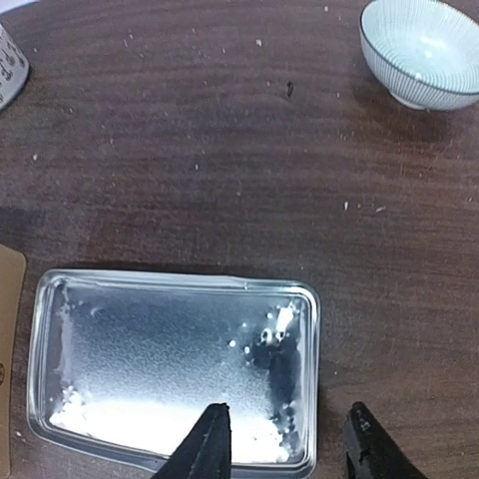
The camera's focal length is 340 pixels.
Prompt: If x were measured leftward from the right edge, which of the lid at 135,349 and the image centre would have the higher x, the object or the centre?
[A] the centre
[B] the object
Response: B

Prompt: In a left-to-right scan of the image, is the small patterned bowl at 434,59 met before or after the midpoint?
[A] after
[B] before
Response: A

